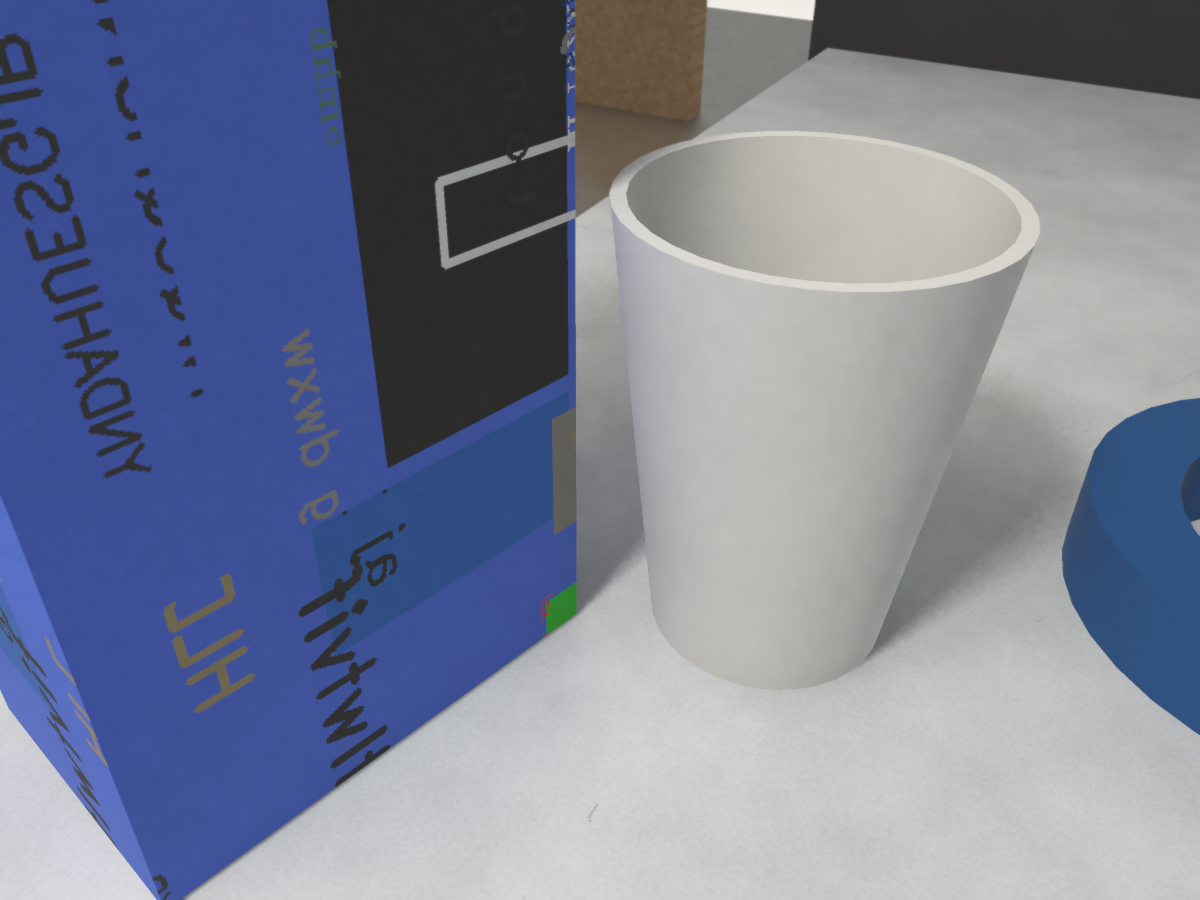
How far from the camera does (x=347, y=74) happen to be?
0.141m

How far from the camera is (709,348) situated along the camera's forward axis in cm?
17.3

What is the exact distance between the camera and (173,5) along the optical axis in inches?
4.74

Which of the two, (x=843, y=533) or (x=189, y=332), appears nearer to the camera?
(x=189, y=332)

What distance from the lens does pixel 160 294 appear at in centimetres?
13.3

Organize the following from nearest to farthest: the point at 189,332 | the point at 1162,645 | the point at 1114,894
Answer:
1. the point at 189,332
2. the point at 1114,894
3. the point at 1162,645

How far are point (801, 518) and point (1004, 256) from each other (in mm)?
56

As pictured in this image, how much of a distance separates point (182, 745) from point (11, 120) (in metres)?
0.099

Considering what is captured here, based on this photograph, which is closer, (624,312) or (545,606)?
(624,312)

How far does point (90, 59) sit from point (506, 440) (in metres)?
0.098

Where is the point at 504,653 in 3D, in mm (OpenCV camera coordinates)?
(-20, 44, 225)

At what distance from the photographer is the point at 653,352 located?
18.5 centimetres

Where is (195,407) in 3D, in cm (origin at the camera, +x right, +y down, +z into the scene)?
(-5.5, -0.6, 14.4)

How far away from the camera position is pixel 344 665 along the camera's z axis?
7.41 inches

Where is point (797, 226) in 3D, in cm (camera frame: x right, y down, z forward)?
(4.2, -4.8, 22.5)

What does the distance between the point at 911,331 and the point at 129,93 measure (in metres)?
0.113

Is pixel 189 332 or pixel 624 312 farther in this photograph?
pixel 624 312

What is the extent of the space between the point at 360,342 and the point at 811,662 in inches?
4.55

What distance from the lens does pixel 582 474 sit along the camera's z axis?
0.286 meters

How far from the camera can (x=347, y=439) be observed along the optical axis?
167mm

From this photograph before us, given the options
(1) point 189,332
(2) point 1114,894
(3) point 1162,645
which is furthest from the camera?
(3) point 1162,645

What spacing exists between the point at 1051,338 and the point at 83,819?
31.1cm

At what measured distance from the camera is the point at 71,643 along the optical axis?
14.5 centimetres
